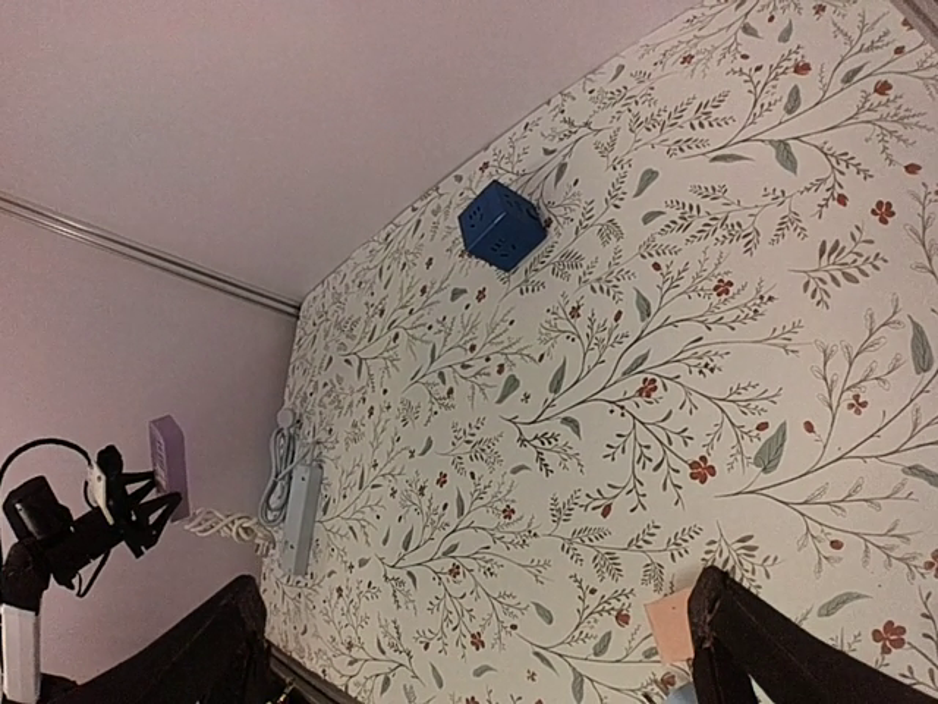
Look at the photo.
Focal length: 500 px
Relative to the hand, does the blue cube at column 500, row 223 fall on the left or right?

right

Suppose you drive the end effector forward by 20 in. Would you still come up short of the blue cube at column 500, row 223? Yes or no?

No

